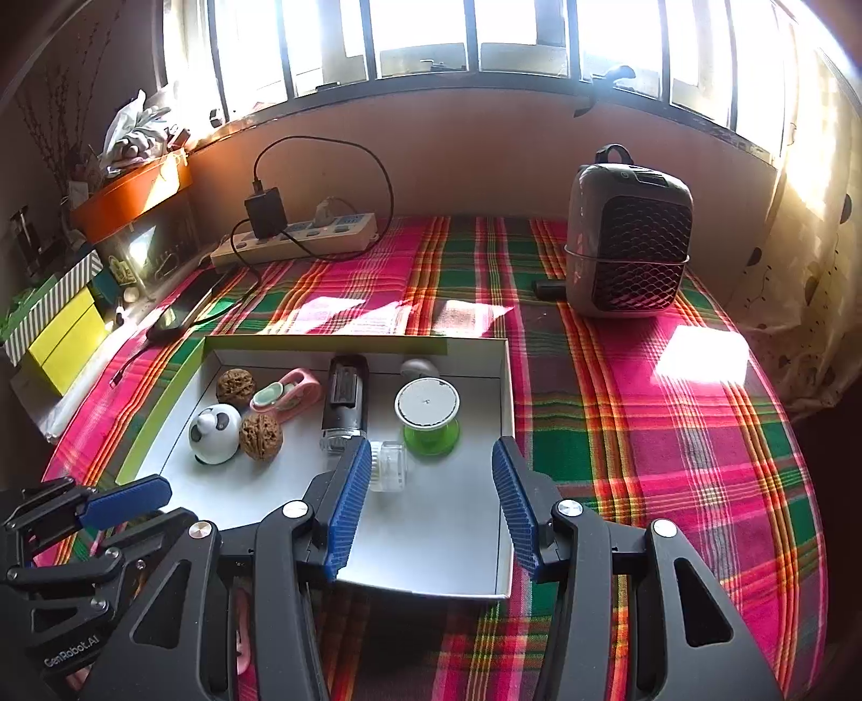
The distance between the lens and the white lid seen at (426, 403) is 17.2cm.
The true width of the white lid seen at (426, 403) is 3.4cm.
